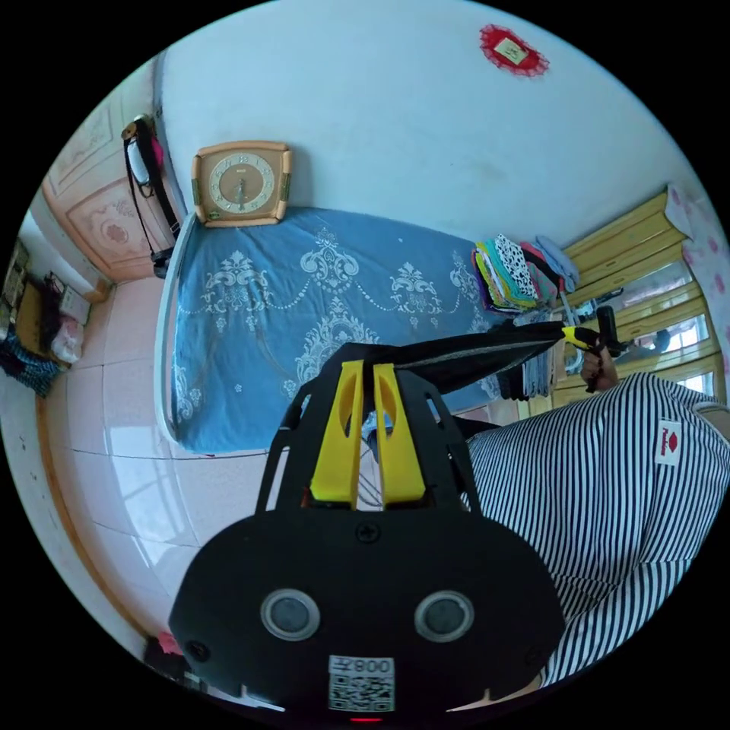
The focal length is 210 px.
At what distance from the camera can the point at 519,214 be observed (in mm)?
1349

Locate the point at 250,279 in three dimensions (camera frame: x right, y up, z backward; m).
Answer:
(-0.671, 0.517, -1.050)

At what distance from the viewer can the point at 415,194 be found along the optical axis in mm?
1231

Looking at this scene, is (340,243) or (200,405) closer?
(200,405)

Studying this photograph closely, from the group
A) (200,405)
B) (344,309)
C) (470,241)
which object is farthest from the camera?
(470,241)

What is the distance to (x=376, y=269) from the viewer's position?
1.339m

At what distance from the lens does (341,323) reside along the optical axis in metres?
1.197

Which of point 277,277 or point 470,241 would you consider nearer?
point 277,277

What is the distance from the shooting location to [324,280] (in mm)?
1205

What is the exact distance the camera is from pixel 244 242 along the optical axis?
106.1 cm

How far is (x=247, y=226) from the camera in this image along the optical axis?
1.077m

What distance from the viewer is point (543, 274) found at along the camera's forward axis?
1587mm

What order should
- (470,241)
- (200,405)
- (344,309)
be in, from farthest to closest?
1. (470,241)
2. (344,309)
3. (200,405)

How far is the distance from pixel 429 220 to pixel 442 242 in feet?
0.750

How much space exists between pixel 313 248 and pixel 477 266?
1.397 meters

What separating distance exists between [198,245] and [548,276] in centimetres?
298.9

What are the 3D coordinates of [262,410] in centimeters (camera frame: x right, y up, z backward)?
(-52.0, -19.7, -97.2)

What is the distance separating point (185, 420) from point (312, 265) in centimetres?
112.1

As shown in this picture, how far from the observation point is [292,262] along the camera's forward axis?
3.783 feet

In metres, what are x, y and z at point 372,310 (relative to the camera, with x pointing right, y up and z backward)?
(0.030, 0.364, -1.278)

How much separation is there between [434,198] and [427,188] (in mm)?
121

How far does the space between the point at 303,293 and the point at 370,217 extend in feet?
2.853

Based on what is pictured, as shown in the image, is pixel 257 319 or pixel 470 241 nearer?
pixel 257 319
